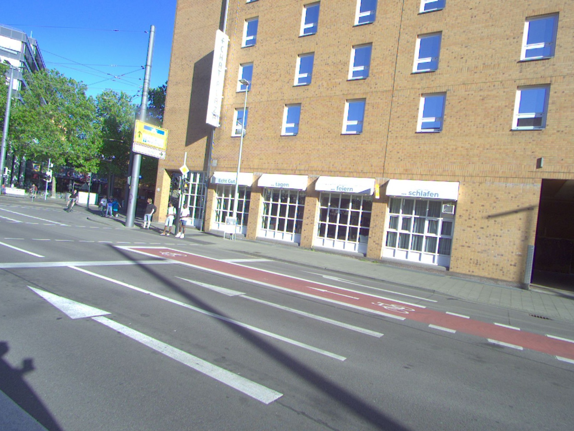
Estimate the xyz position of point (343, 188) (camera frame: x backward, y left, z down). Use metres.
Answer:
(-17.95, -2.87, -1.34)

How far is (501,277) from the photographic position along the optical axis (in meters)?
14.2

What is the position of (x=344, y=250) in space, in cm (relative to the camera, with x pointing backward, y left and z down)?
(-1832, -301, 173)

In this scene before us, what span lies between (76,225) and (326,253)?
516 inches

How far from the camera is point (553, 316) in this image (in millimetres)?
9573

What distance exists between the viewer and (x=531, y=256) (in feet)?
44.9

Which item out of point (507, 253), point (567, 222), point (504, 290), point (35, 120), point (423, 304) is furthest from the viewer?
point (35, 120)

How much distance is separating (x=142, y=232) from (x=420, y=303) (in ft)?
52.2

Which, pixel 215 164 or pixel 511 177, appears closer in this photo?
pixel 511 177

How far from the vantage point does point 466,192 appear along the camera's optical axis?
15151mm

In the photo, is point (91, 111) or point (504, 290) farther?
point (91, 111)

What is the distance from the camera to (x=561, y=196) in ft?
58.3

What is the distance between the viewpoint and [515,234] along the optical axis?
46.1 ft

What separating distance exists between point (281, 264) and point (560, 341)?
8.98m

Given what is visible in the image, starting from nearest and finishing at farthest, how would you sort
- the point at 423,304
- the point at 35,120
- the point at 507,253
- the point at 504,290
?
the point at 423,304
the point at 504,290
the point at 507,253
the point at 35,120

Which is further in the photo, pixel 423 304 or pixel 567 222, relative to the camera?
pixel 567 222

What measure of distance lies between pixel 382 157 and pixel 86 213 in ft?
81.5

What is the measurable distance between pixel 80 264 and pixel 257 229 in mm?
13552

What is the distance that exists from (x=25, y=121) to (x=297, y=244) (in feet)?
179

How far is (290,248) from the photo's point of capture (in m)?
19.4

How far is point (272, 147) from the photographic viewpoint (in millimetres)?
21065

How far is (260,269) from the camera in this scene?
11.5 meters

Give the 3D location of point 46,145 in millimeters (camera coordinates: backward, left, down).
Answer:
(-54032, 35720, -9939)
